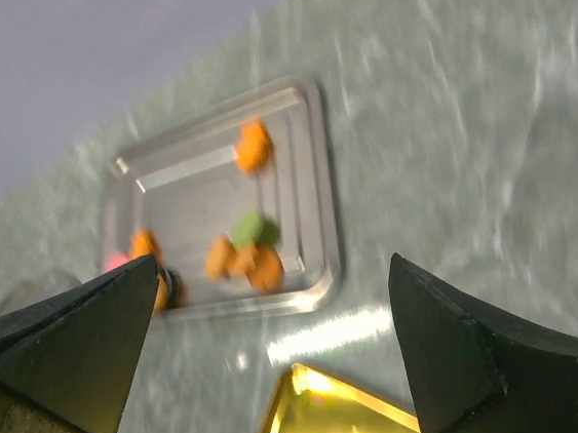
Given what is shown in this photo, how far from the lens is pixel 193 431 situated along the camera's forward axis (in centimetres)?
42.3

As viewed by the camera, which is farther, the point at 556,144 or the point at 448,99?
the point at 448,99

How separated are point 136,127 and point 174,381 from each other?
36.0 centimetres

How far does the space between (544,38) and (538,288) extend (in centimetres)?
21.6

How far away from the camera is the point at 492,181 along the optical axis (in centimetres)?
34.2

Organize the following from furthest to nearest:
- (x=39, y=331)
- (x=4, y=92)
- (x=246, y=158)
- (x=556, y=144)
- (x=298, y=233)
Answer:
(x=4, y=92)
(x=246, y=158)
(x=298, y=233)
(x=556, y=144)
(x=39, y=331)

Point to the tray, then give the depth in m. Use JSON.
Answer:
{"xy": [185, 188], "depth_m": 0.512}

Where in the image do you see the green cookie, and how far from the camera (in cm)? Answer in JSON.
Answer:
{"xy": [249, 228], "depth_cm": 41.7}

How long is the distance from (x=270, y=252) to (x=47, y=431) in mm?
340

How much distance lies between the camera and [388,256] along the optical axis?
369 millimetres

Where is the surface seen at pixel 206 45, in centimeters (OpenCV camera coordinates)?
(-11.3, -23.6, 55.3)

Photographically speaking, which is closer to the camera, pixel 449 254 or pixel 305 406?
pixel 449 254

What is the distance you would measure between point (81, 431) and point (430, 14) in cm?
44.6

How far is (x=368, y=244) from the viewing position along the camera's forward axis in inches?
14.98

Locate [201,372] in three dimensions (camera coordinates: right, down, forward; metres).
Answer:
(-0.095, 0.170, 0.436)

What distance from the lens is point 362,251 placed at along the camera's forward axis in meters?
0.381

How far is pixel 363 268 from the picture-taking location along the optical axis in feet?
1.238

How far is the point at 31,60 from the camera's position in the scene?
510 mm

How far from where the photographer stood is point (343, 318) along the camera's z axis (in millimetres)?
375
